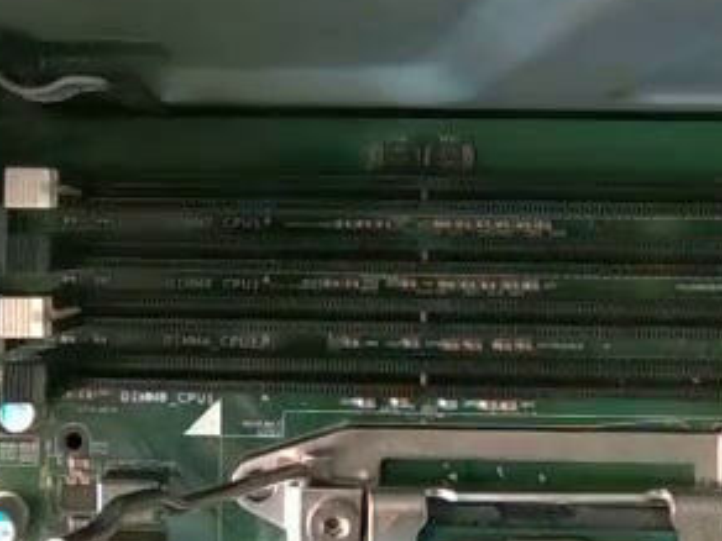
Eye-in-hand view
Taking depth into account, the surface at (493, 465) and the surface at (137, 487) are 6 centimeters apart.
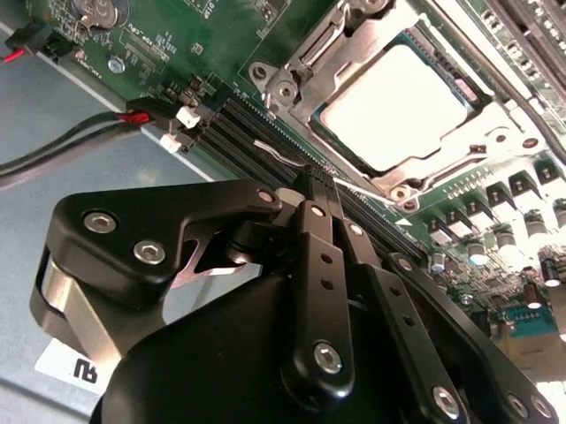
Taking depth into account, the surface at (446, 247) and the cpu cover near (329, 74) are 11 centimeters apart.
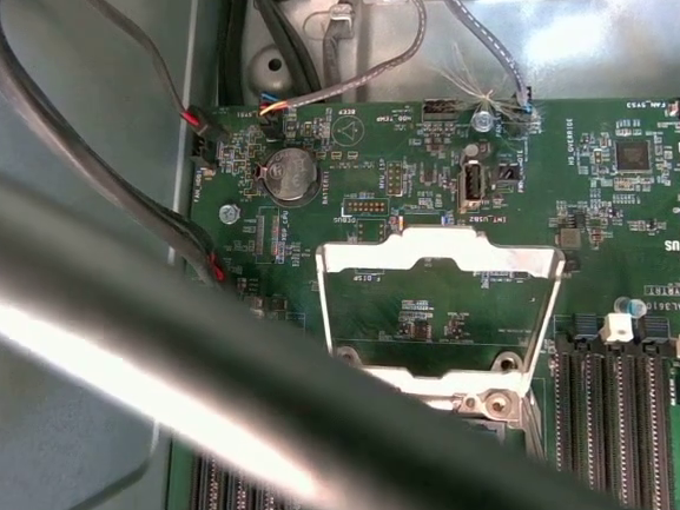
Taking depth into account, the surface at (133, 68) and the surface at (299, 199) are 7 centimeters apart.
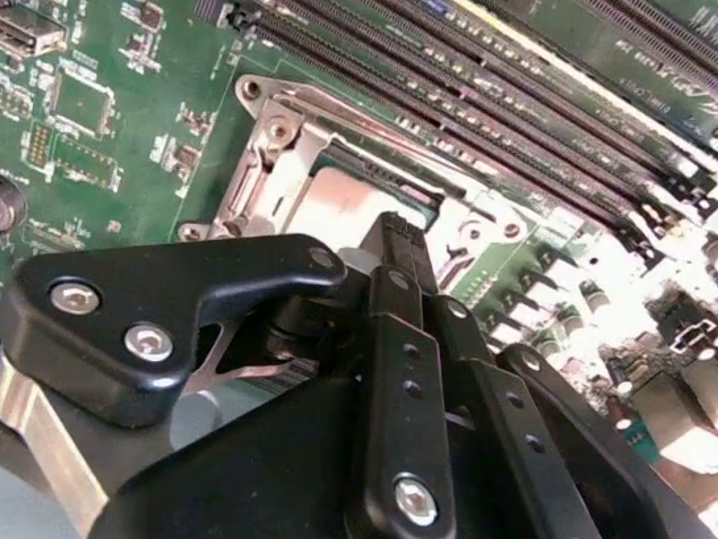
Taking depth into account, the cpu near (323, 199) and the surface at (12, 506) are 13 centimeters apart.
